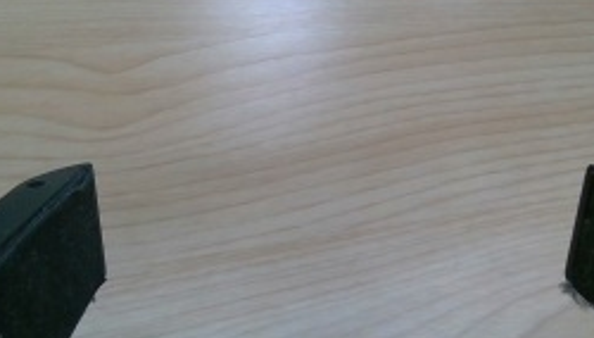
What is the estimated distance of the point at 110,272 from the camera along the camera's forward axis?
0.409 feet

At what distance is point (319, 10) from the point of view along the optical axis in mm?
206

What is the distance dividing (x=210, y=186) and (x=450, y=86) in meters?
0.096

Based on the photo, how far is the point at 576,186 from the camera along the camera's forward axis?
0.165m

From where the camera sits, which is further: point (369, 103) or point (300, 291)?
point (369, 103)

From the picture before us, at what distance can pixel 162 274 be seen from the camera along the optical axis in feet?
0.415

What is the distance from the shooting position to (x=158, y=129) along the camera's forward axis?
155 millimetres

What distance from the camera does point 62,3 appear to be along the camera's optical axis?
18.6 cm

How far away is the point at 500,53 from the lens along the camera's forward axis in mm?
205

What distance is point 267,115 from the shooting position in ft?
0.543

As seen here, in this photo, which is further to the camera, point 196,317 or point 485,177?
point 485,177

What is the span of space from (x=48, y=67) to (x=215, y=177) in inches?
2.72

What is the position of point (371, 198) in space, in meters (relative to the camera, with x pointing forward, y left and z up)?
(0.151, -0.022, -0.009)

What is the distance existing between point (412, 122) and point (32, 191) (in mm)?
125

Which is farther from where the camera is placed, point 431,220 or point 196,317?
point 431,220

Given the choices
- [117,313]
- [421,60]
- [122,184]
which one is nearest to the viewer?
[117,313]

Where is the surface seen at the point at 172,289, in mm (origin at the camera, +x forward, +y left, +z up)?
(124, 30, -29)

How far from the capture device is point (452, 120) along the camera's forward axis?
17.6cm

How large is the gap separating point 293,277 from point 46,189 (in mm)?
69

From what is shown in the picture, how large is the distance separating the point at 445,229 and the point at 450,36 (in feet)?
0.306

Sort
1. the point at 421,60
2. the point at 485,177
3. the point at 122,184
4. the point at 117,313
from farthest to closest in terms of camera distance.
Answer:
the point at 421,60, the point at 485,177, the point at 122,184, the point at 117,313

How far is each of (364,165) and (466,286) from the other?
4.6 centimetres

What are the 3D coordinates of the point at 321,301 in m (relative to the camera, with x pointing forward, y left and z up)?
(0.128, -0.006, -0.033)
